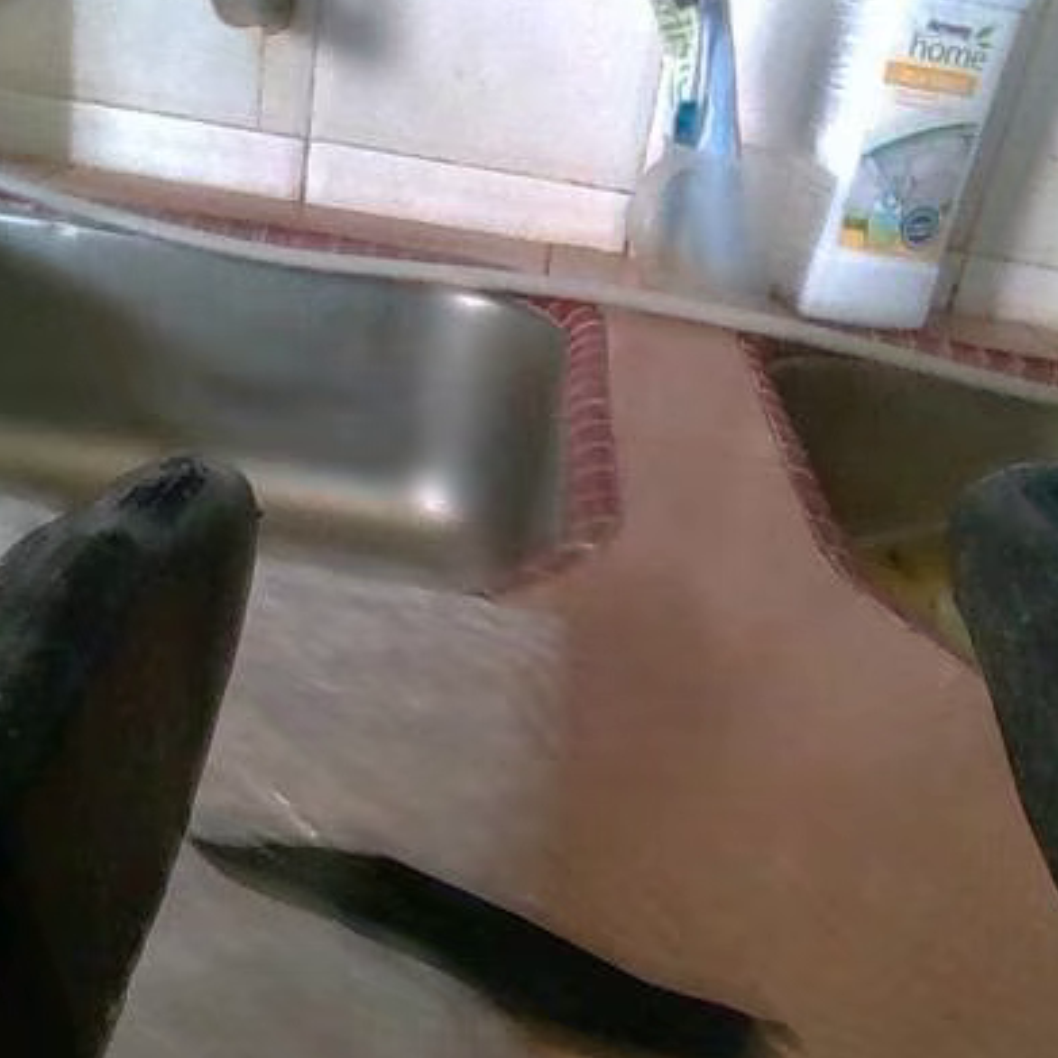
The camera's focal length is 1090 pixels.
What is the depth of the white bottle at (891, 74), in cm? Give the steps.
Real size ≈ 7.7 cm
Edge pixels: (838, 57), (990, 108)
Apparent size = √((990 − 838)² + (108 − 57)²) = 160 px
Distance from the camera = focal length × real size ÷ apparent size = 1090 × 7.7 ÷ 160 = 52.5 cm
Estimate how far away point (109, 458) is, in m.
0.60
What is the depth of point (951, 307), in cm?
63.4
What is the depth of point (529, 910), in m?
0.17
